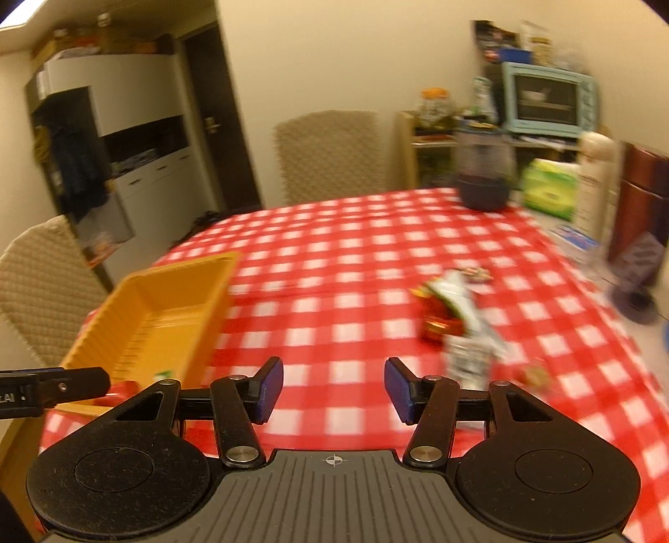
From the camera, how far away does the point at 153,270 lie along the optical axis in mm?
432

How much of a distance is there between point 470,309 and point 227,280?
280mm

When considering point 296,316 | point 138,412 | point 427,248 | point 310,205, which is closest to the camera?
point 138,412

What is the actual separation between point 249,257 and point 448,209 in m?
0.394

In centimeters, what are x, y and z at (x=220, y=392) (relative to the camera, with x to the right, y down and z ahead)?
(-3.4, 3.1, 8.5)

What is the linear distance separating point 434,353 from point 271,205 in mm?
1463

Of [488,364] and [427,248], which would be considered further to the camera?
[427,248]

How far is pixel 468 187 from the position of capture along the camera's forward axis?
1.778ft

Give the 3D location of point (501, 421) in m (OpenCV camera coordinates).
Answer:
(0.042, 0.033, 0.065)

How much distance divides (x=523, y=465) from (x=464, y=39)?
1.624 meters

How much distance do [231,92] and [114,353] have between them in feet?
10.469

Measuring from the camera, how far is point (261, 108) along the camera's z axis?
1.314 m

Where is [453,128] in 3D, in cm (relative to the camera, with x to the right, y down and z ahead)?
(49.1, -65.6, 109.0)

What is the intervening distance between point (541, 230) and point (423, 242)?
0.704 ft

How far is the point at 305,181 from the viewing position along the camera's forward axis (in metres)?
1.262

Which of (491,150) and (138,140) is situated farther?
(138,140)

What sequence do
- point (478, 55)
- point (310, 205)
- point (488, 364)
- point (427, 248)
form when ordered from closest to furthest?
point (488, 364), point (427, 248), point (310, 205), point (478, 55)

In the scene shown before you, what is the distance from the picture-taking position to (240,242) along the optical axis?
60.7cm

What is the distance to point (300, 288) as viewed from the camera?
43.3cm

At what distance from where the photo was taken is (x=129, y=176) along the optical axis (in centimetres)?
198.5

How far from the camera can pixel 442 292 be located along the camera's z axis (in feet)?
1.017

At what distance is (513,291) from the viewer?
1.140ft

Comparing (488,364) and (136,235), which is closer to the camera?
(488,364)
